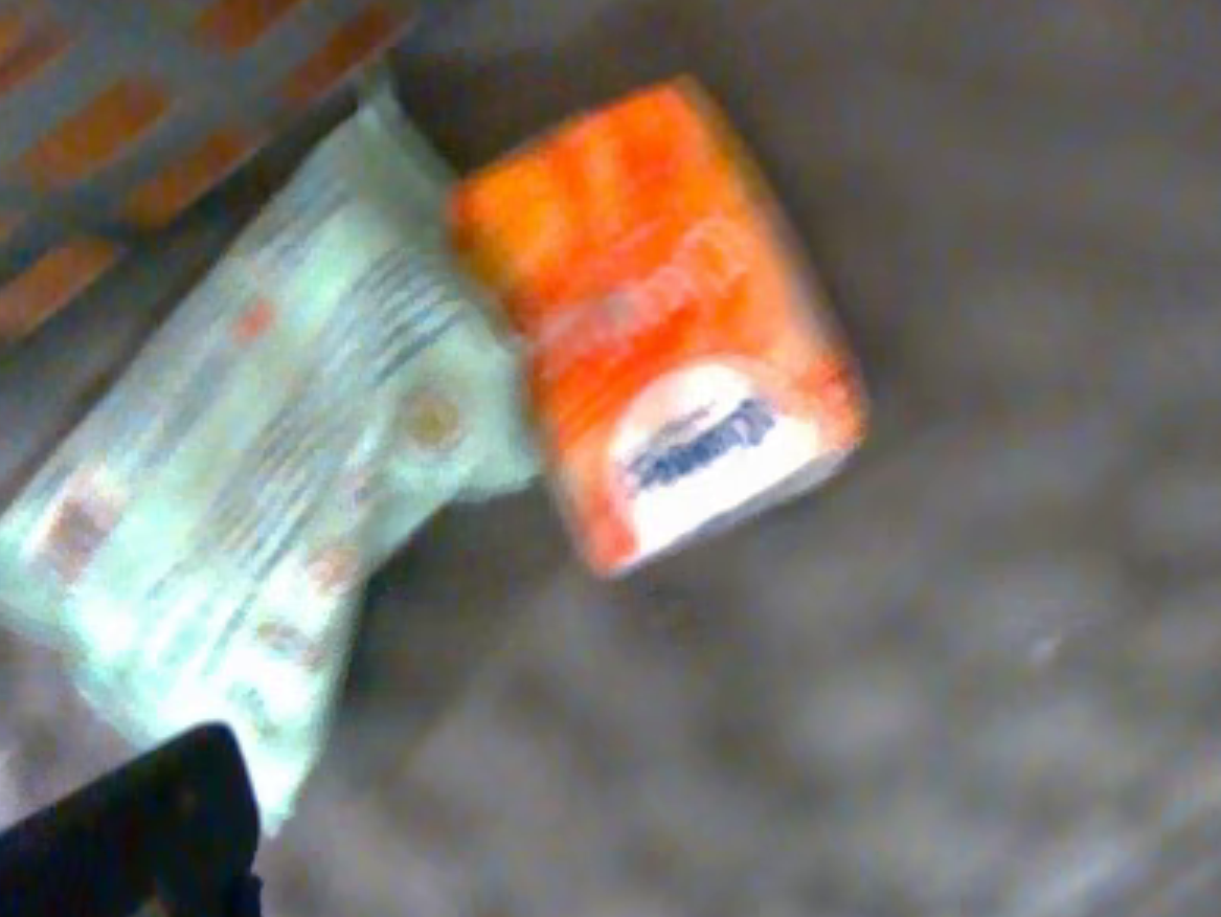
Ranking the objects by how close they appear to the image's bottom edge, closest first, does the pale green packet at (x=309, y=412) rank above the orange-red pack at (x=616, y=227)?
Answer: yes
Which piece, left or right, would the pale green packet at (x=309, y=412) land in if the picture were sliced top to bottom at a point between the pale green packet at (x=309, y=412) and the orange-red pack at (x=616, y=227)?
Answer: left
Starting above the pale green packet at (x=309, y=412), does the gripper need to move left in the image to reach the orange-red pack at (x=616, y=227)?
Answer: no
